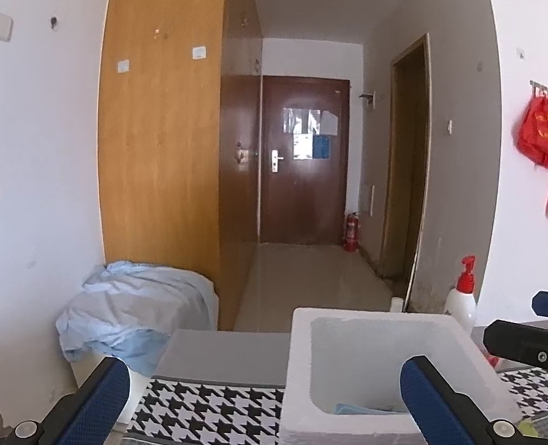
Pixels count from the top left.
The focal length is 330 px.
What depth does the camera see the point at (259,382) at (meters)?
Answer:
About 0.43 m.
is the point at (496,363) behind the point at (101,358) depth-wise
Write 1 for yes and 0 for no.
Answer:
0
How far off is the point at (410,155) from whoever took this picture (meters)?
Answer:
About 2.65 m.
